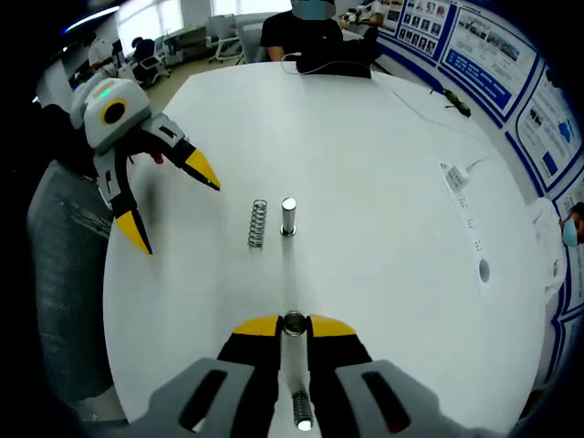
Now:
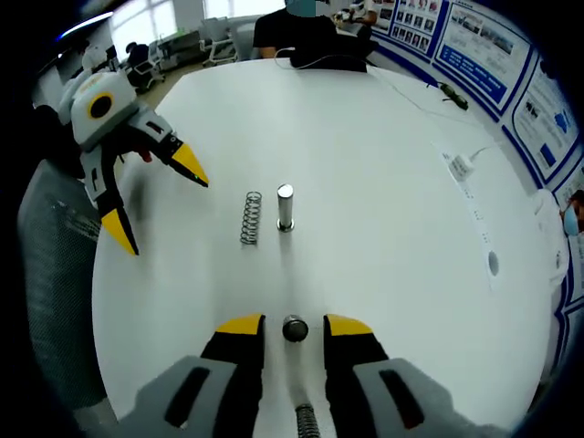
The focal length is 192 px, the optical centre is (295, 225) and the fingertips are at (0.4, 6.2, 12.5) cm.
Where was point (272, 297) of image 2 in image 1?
[276, 298]
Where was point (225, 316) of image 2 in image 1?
[236, 316]
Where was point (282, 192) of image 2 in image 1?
[286, 205]
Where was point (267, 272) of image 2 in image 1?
[271, 274]
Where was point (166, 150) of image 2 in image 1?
[179, 154]
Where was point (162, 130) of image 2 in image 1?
[175, 134]
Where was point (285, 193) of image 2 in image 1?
[288, 206]
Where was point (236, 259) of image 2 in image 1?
[244, 261]
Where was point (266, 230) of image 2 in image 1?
[270, 235]
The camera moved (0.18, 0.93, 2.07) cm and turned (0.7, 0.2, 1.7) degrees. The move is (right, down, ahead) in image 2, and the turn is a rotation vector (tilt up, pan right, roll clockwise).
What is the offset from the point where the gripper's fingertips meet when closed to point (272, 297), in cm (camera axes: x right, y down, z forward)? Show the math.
Match in image 1: (276, 298)
Lens distortion: small
Corrected for the turn = (276, 298) rotated by (-0.7, -0.2, -1.7) degrees = (277, 301)
Parallax in x = 277 - 272 = 5 px, too small to triangulate
Depth by eye ≈ 15.9 cm
Right of the camera ≈ -2.0 cm
Down from the camera ≈ 6.4 cm
Offset = (right, down, depth) - fingertips = (-2.0, 6.4, 15.9) - (0.4, 6.2, 12.5) = (-2.4, 0.2, 3.4) cm
Between the fingers? no
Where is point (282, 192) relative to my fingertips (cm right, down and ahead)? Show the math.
Match in image 1: (286, 205)
Lens distortion: small
Corrected for the turn = (286, 205) rotated by (-0.7, -0.2, -1.7) degrees = (285, 208)
Parallax in y = 208 - 192 = 16 px
Pixels from centre = 208 - 225 = -17 px
Depth = (focal length × move down - pixels from centre × move ahead) / parallax = (192 × 0.93 - (-17) × 2.07) / 16 = (178.56 - (-35.19)) / 16 = 213.75 / 16 = 13.4 cm
Right of the camera = (x - centre x) × depth / focal length = (282 - 295) × 13.4 / 192 = -0.9 cm
Down from the camera = (y - centre y) × depth / focal length = (192 - 225) × 13.4 / 192 = -2.3 cm
Offset = (right, down, depth) - fingertips = (-0.9, -2.3, 13.4) - (0.4, 6.2, 12.5) = (-1.3, -8.5, 0.9) cm
Between the fingers? no
